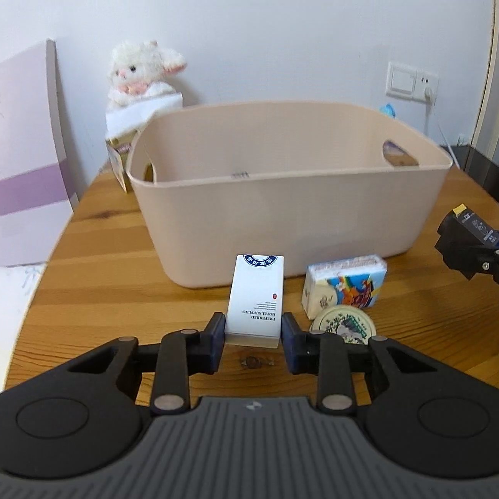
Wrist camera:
If someone subtracted the length of the white box at [256, 293] from the length of the beige plastic basket at [296, 180] and got a negative number, did they make an error?
A. no B. yes
B
If the white box at [256, 293] and the beige plastic basket at [296, 180] were moved into a crowded drawer, which would need the smaller clear patch, the white box at [256, 293] or the beige plastic basket at [296, 180]?
A. the white box B. the beige plastic basket
A
Scanning this image left to right, as in English, would you reach the white plush lamb before or after the centre?
A. before B. after
A
Suppose the image is mirrored across its vertical midline. Is the white plush lamb then right or left of centre?
A. right B. left
A
